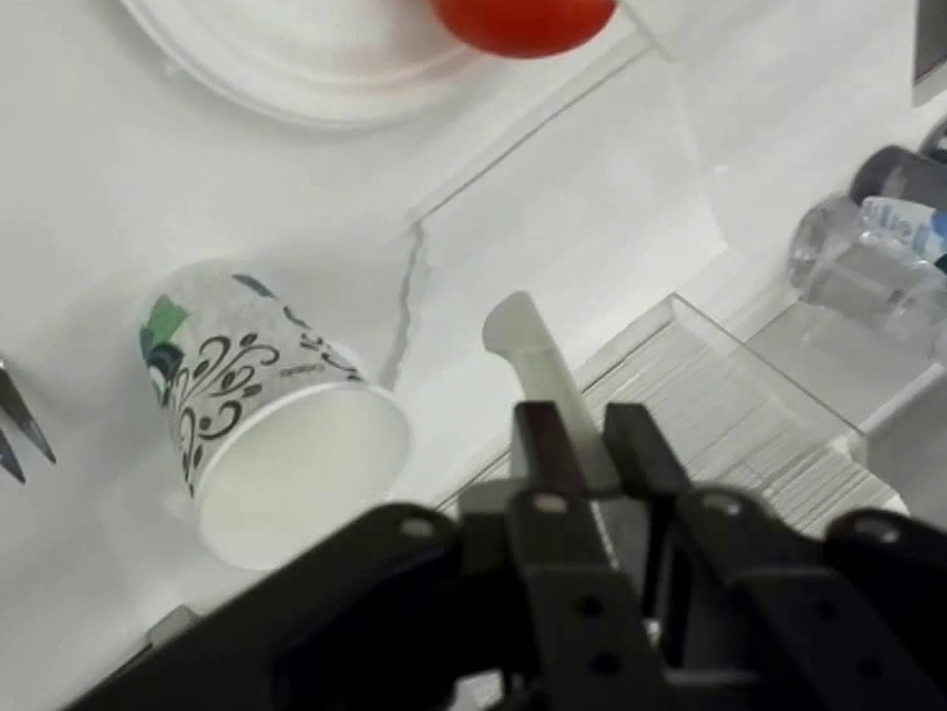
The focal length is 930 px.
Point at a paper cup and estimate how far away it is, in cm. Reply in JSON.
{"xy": [292, 438], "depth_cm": 35.6}
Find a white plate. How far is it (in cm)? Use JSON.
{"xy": [280, 5], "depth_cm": 35.2}
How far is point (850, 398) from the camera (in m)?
0.636
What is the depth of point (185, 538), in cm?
50.0
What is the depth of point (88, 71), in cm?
33.5
